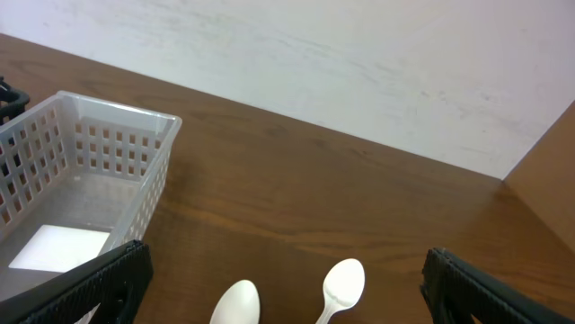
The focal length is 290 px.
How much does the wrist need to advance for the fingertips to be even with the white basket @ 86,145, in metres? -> Approximately 0.22 m
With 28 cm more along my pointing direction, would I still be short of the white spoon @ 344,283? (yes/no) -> No
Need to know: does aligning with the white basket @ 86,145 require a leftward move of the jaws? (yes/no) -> Yes
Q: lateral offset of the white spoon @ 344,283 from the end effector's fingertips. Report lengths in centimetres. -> 6 cm right
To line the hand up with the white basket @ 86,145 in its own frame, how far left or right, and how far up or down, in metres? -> 0.22 m left and 0.04 m down
